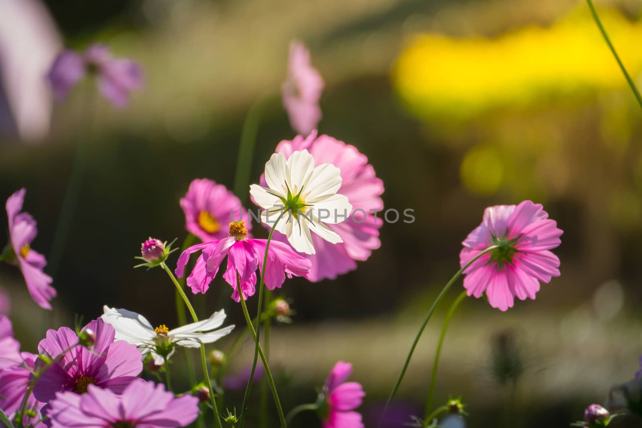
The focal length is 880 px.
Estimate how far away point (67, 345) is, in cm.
45.8
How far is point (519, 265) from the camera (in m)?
0.504
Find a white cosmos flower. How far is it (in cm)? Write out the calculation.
Position in the image: (162, 334)
Endpoints: (102, 320), (227, 334)
Apparent span = √((227 − 102)² + (334 − 320)²) = 126 px
Actual span ≈ 6.6 cm
Distance = focal length × actual span ÷ apparent span = 880 × 6.6 ÷ 126 = 46.1 cm
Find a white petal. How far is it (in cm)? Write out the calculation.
Position in the image: (202, 325)
Endpoints: (168, 335), (224, 317)
Apparent span = √((224 − 168)² + (335 − 317)²) = 59 px
Actual span ≈ 3.1 cm
Distance = focal length × actual span ÷ apparent span = 880 × 3.1 ÷ 59 = 46.2 cm
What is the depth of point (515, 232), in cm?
50.3
